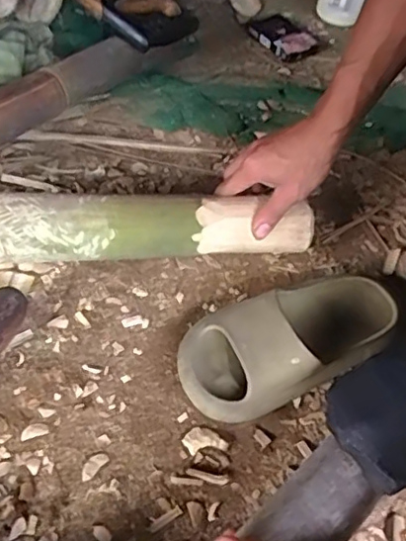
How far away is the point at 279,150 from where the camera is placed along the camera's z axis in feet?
1.95

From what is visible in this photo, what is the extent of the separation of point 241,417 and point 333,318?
0.488 feet

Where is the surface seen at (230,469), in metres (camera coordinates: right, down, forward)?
(0.025, 0.177, 0.533)

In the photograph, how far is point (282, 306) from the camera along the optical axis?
0.61m

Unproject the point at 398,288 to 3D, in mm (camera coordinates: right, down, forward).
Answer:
(214, 20, 682)

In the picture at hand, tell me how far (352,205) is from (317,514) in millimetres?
437

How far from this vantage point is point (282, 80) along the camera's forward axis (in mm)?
880

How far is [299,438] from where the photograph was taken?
561 millimetres

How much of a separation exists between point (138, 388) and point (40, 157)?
0.33 metres

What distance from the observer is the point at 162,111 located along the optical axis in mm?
788

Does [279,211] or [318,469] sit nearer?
[318,469]

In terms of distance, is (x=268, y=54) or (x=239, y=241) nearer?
(x=239, y=241)

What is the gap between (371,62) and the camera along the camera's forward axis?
534 mm

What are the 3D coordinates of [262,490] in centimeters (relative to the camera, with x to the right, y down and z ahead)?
(5.1, 19.1, 52.2)

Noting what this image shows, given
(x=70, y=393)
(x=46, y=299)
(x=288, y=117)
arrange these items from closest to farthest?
(x=70, y=393) → (x=46, y=299) → (x=288, y=117)

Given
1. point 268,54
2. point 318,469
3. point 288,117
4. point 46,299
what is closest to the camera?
point 318,469

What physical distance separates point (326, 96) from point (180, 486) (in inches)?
14.58

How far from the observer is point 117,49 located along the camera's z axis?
0.79 m

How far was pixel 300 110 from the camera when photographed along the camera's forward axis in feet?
2.77

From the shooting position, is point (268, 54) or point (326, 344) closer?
point (326, 344)

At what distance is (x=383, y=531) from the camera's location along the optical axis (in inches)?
20.46

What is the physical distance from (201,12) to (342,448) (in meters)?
0.75

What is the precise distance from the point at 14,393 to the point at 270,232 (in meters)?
0.31
